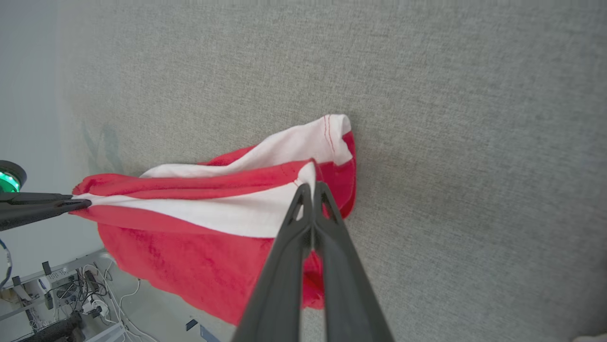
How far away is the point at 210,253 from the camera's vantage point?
0.718 ft

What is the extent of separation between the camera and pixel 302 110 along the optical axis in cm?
17.2

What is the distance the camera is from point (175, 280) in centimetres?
24.5

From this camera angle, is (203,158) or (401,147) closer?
(401,147)

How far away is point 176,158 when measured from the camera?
234mm

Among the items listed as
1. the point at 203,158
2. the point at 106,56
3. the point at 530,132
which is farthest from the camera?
the point at 106,56

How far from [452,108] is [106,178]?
1.137ft

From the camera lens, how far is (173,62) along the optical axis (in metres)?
0.222

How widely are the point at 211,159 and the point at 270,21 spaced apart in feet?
0.411

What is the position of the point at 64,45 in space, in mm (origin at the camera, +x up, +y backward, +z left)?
(182, -321, 350)

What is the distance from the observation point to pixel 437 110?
0.139m

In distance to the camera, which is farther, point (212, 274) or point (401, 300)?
point (212, 274)

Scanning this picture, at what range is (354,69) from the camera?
156mm

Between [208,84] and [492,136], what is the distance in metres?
0.212

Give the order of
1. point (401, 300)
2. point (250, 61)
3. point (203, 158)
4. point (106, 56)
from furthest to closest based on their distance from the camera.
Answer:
point (106, 56) → point (203, 158) → point (250, 61) → point (401, 300)

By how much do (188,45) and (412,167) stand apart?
8.57 inches

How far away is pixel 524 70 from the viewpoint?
0.121m

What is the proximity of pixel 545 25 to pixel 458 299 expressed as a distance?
16.3 centimetres

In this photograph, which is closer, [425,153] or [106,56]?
[425,153]

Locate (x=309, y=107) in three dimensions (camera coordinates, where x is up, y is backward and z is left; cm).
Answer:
(4.5, -17.0, -0.5)

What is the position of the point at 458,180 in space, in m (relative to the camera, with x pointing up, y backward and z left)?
(-0.006, -0.137, -0.092)

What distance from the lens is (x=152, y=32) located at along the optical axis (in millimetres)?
232

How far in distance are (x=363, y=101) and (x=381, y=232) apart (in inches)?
3.49
